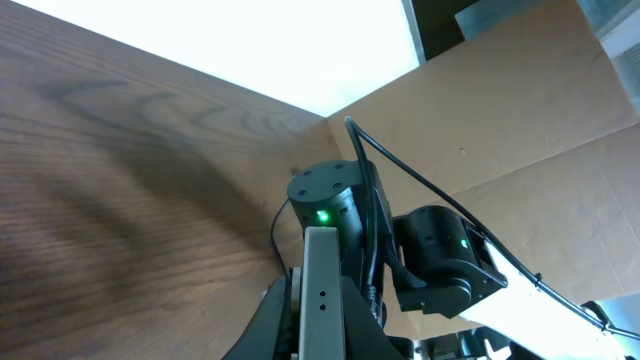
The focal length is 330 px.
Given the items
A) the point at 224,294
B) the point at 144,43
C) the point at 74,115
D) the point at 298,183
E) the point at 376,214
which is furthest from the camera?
the point at 144,43

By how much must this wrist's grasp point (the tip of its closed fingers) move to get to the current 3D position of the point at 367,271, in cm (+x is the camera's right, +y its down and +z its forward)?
(3.6, 3.8, 15.8)

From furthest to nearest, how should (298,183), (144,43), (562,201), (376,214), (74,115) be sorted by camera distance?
(562,201)
(144,43)
(74,115)
(298,183)
(376,214)

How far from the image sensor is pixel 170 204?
39.9 centimetres

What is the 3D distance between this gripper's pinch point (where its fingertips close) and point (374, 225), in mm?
156

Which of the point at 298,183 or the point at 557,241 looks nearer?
the point at 298,183

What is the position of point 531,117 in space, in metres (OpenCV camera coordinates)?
(0.574, -0.172, 0.885)

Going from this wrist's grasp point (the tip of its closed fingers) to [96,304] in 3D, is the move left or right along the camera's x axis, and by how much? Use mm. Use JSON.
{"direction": "left", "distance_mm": 198}

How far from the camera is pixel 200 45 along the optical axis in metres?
0.519

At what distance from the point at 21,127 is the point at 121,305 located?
183 mm

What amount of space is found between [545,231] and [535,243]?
0.042 metres

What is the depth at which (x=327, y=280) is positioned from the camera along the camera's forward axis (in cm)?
8.2

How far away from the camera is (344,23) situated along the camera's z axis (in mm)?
631

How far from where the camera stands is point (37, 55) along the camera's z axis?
32.7 cm

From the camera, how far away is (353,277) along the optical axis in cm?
26.3

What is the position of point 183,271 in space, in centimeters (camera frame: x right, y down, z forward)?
(-16.1, 10.6, 37.6)

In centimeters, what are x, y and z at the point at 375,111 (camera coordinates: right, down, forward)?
(17.4, -22.5, 106.8)

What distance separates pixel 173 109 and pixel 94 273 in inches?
10.43

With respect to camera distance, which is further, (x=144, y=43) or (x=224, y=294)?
(x=144, y=43)

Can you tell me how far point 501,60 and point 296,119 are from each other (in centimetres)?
59.6

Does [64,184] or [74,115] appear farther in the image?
[74,115]

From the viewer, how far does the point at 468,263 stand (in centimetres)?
24.3

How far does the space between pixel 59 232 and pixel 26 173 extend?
0.188 feet

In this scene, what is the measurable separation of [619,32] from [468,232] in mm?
2253

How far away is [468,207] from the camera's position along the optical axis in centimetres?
96.9

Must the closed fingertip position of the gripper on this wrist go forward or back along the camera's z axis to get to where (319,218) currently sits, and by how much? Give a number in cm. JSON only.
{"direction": "forward", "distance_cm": 14.7}

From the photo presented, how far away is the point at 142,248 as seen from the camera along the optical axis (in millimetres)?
342
